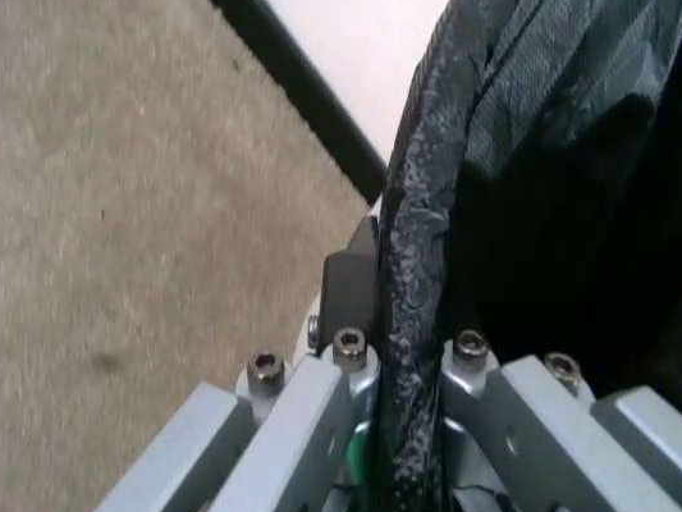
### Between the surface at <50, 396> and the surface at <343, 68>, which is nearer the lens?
Should be the surface at <50, 396>.

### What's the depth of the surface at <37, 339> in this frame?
Roughly 28.4 cm from the viewpoint.

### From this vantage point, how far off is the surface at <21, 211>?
The depth is 29.3 cm.

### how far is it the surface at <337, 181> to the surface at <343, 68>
Close to 10.4 cm.

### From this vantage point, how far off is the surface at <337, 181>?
Looks like 52.3 cm.

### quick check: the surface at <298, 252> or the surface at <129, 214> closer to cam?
Closer: the surface at <129, 214>

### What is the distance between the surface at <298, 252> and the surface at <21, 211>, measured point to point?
It comes to 24.4 cm.

